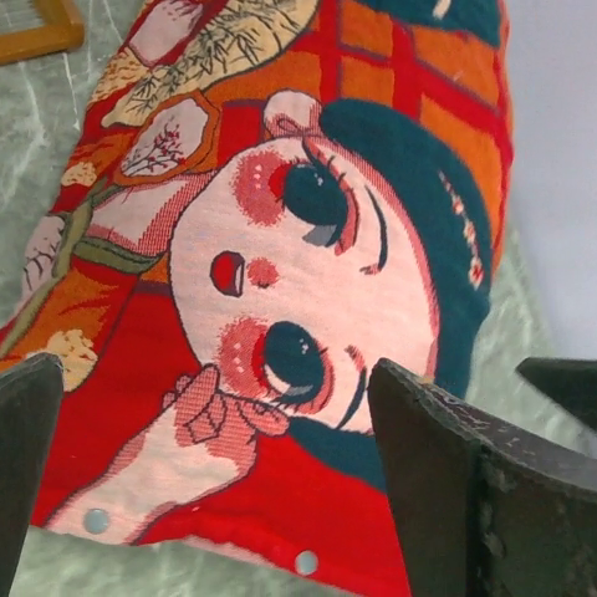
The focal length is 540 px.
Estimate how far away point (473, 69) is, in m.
0.430
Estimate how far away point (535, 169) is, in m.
0.772
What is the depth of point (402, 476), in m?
0.118
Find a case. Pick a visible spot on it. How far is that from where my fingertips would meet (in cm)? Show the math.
Where the fingertips would meet: pixel (212, 365), depth ≈ 14.9 cm
Case: pixel (292, 249), depth ≈ 31.8 cm
Forward = object depth - fingertip depth = 31.8 - 14.9 = 16.9 cm
Right of the fingertips ≈ 4.0 cm
Down from the fingertips ≈ -4.9 cm
Distance = sqrt(forward^2 + right^2 + down^2) = sqrt(16.9^2 + 4.0^2 + (-4.9)^2) = 18.0 cm
